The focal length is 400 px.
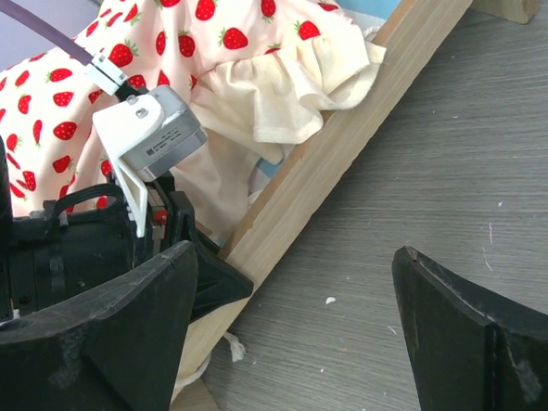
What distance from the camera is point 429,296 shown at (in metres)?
0.106

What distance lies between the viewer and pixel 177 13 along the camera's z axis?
286 millimetres

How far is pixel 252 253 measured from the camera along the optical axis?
0.314 m

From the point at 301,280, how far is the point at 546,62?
0.292m

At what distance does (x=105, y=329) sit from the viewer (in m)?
0.083

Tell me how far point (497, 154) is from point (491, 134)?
0.019 meters

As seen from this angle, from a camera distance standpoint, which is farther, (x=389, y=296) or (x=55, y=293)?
(x=389, y=296)

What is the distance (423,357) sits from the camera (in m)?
0.113

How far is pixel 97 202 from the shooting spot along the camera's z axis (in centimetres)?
27.1

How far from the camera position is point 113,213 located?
0.247 metres

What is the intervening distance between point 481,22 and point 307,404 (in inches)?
15.37

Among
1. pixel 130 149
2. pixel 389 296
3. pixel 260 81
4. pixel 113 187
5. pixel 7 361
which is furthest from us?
pixel 389 296

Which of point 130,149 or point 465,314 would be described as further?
point 130,149

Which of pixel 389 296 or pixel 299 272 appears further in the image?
pixel 299 272

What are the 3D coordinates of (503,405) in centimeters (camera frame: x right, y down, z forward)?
(4.1, 3.6, 6.8)

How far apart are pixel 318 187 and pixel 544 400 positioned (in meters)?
0.259

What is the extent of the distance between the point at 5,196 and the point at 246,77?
16.7 centimetres

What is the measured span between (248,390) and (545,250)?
29.9cm

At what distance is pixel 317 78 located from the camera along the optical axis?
275mm

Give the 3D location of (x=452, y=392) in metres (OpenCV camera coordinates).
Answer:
(0.042, 0.044, 0.090)

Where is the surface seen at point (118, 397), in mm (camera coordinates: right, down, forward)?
(-34, 42, 89)

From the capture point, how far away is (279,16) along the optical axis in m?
0.288

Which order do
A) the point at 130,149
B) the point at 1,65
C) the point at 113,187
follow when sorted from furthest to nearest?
the point at 1,65
the point at 113,187
the point at 130,149
